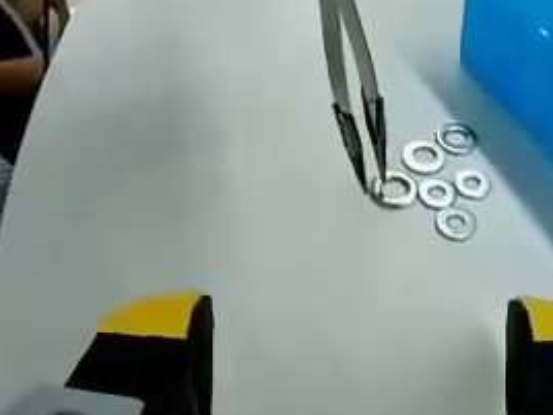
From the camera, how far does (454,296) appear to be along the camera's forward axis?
0.142 metres

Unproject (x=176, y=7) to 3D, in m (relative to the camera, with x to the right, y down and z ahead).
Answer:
(-0.085, -0.153, 0.315)

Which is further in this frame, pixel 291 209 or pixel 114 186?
pixel 114 186

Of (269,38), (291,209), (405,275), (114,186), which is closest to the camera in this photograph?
(405,275)

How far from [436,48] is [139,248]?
19.7 cm

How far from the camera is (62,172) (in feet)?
0.688

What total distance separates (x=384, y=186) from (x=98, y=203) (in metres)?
0.130

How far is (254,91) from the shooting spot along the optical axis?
230 mm

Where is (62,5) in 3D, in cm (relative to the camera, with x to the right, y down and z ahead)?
(-49.5, -40.3, 80.9)

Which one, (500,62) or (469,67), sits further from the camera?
(469,67)

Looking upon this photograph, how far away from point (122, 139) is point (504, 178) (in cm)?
18.8

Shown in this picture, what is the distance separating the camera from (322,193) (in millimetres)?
180

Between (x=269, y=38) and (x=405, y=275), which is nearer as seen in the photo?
(x=405, y=275)

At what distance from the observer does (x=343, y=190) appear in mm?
179

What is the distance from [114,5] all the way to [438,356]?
362 millimetres

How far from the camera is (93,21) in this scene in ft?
1.054

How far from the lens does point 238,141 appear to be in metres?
0.207

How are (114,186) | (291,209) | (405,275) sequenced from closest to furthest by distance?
(405,275) → (291,209) → (114,186)

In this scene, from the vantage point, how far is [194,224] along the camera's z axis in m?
0.180

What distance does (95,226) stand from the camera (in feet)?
0.607

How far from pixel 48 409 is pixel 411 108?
0.197m

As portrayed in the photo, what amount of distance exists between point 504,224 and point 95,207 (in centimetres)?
17.6

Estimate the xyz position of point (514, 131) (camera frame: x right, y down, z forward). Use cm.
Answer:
(11.3, -3.3, 18.4)
